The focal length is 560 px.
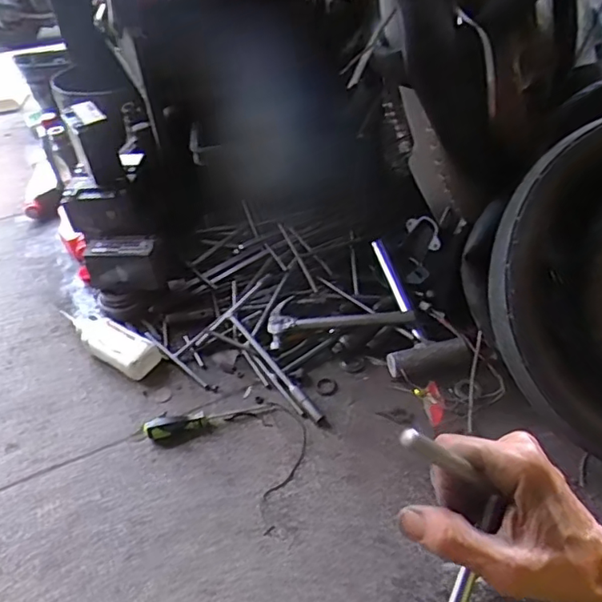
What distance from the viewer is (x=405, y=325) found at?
3.629ft

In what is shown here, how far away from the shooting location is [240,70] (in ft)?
4.409

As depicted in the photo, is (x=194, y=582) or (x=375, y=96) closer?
(x=194, y=582)

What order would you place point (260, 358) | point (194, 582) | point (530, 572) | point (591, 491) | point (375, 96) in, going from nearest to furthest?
point (530, 572)
point (194, 582)
point (591, 491)
point (260, 358)
point (375, 96)

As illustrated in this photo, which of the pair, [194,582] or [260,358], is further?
[260,358]

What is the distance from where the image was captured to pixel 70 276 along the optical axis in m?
1.394

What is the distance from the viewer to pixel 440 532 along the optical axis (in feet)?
0.916

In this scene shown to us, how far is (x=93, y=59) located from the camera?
160.7cm

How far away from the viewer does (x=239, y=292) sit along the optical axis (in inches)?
47.99

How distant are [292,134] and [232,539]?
2.932ft

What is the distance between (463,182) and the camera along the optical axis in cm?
102.7

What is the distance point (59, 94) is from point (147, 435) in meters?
1.030

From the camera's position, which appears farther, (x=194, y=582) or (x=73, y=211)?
(x=73, y=211)

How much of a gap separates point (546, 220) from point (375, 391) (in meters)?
0.431

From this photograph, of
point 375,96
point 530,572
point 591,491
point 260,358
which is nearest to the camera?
point 530,572

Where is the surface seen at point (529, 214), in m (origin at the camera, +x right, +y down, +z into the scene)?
(0.340, -0.128, 0.830)

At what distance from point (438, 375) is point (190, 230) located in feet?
2.190

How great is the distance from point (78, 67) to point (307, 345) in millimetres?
1156

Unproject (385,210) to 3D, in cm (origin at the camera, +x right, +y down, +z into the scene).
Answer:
(19.9, -21.5, 131.7)

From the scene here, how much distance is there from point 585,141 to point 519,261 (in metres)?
0.214

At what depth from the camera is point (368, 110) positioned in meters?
1.229

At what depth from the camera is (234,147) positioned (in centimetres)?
135.7

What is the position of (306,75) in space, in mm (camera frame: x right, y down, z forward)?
(12, -518, 1281)
